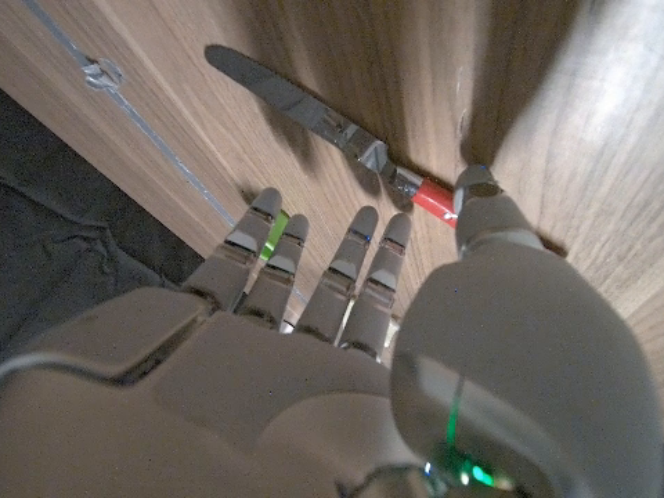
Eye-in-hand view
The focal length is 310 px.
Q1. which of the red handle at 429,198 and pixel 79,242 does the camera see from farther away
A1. pixel 79,242

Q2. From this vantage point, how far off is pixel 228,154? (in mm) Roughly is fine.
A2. around 247 millimeters

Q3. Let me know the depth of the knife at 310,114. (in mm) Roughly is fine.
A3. around 163 millimeters

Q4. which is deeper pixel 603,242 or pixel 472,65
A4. pixel 603,242

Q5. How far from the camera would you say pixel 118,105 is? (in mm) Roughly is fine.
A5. around 272 millimeters

